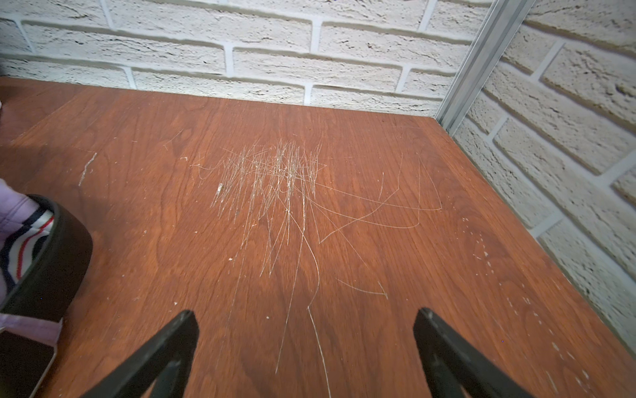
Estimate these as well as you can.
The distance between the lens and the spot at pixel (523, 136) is 30 cm.
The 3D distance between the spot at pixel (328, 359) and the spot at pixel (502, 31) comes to 46 cm.
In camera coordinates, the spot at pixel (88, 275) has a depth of 16 cm.
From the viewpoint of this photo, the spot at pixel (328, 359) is 15 cm away.
